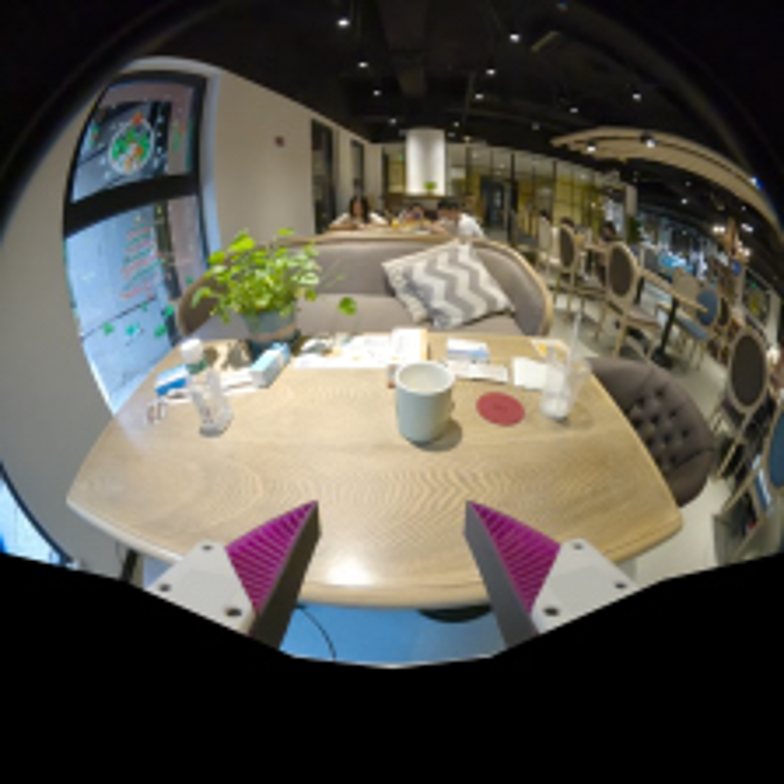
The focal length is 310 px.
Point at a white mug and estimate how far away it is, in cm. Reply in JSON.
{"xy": [421, 400], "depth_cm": 41.7}
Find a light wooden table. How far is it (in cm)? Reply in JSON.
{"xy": [334, 474], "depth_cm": 41.4}
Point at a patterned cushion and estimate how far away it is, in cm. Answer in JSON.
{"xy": [446, 285], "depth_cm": 130.3}
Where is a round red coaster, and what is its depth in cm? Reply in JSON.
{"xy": [502, 411], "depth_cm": 52.2}
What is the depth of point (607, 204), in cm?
439.8
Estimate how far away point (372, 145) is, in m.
4.630
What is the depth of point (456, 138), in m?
4.271
